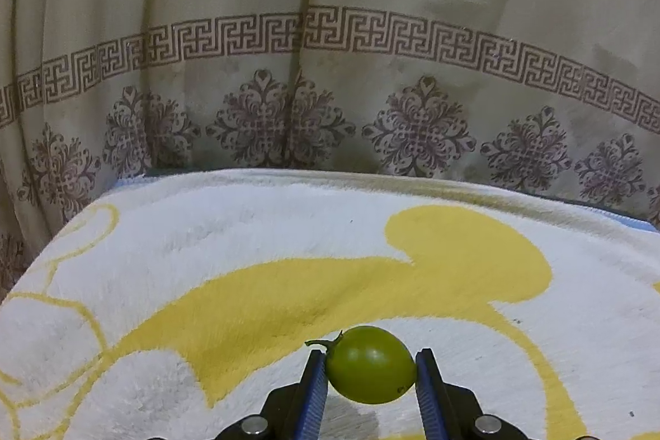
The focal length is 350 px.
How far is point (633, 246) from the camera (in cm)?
31.6
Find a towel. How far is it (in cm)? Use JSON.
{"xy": [177, 302], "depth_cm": 20.1}
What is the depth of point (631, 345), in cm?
21.9
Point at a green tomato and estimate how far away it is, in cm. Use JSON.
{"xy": [369, 365], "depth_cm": 11.2}
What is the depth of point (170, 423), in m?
0.145
